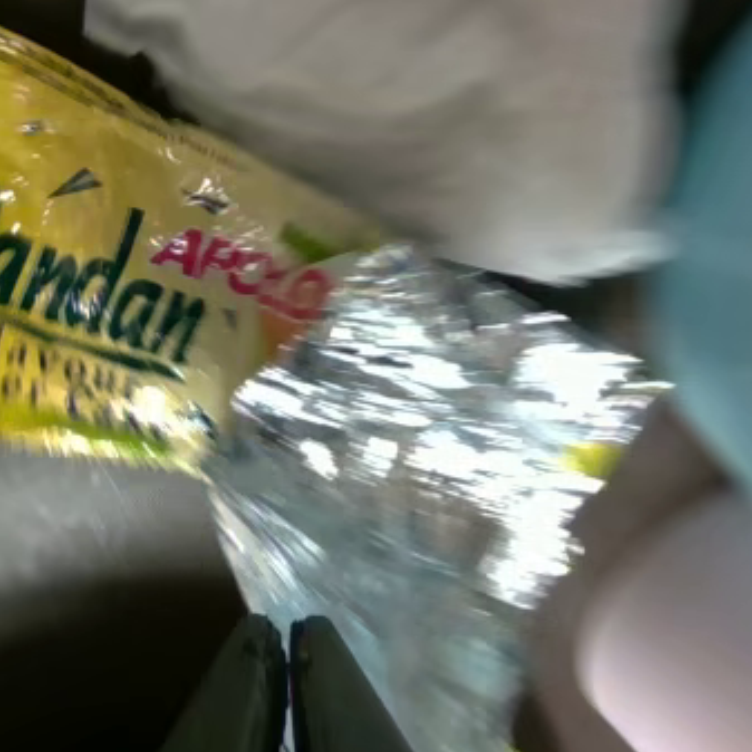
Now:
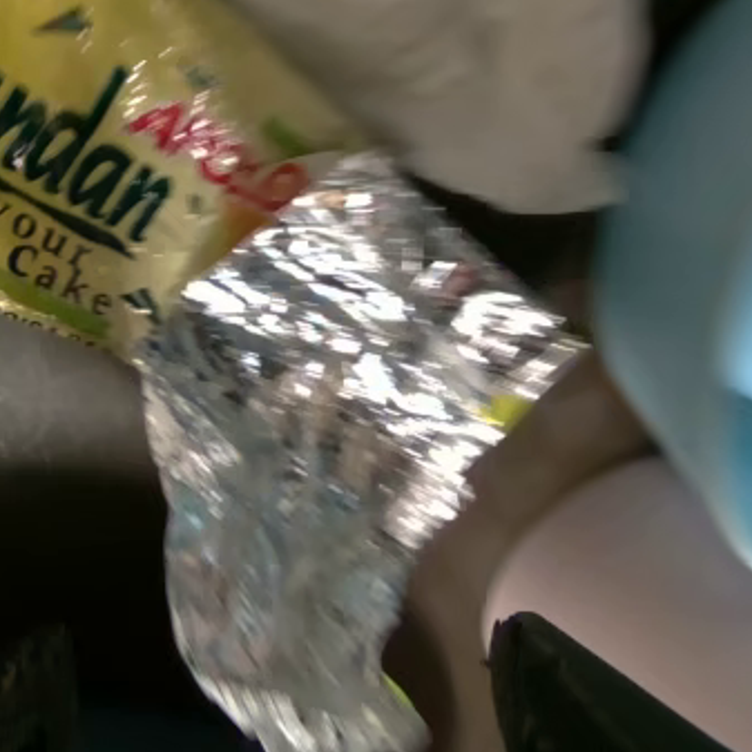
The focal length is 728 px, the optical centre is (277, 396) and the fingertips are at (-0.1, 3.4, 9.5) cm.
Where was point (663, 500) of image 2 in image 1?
[746, 536]
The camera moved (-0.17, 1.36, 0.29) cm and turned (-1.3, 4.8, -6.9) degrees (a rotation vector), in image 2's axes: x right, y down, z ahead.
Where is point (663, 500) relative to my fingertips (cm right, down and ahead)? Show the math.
Match in image 1: (746, 536)
Lens distortion: small
Corrected for the turn = (746, 536) rotated by (1.3, -4.8, 6.9) degrees = (644, 562)
Parallax in y = 562 − 500 = 62 px
Pixels from centre = 562 − 396 = 166 px
Depth = (focal length × move down − pixels from centre × move ahead) ÷ parallax = (728 × 1.36 − 166 × 0.29) ÷ 62 = (990.08 − 48.14) ÷ 62 = 941.94 ÷ 62 = 15.2 cm
Right of the camera = (x − centre x) × depth ÷ focal length = (663 − 277) × 15.2 ÷ 728 = 8.1 cm
Down from the camera = (y − centre y) × depth ÷ focal length = (500 − 396) × 15.2 ÷ 728 = 2.2 cm
From the fingertips = (right, down, depth) − fingertips = (8.1, 2.2, 15.2) − (-0.1, 3.4, 9.5) = (8.2, -1.2, 5.7) cm
Would closing now pinch that exact spot? no
